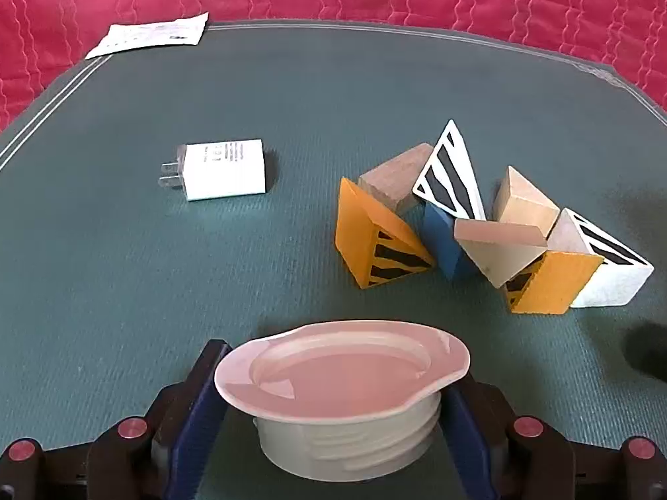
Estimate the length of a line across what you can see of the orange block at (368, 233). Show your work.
Physical size ≈ 4.4 cm
Opposite edges: (339, 193), (399, 276)
Apparent size = √((399 - 339)² + (276 - 193)²) = 102 px
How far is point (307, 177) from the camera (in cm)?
23.3
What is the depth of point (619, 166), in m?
0.282
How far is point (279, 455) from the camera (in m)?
0.085
